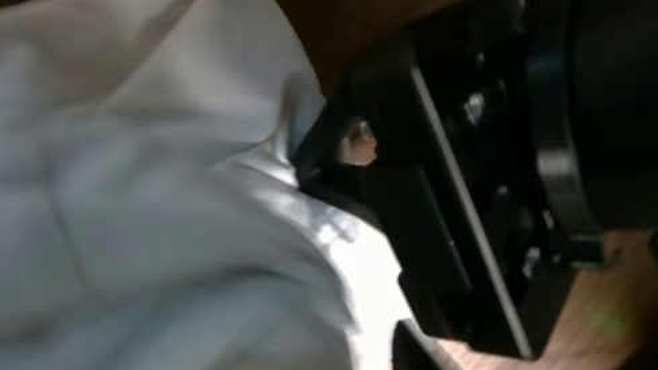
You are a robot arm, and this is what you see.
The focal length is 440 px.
<question>Is the white garment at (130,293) positioned to the left or right of the gripper in this frame?</question>
<answer>left</answer>
<question>would 0.1 m of forward travel leave the gripper short of the white garment
Yes or no?</question>
<answer>no</answer>
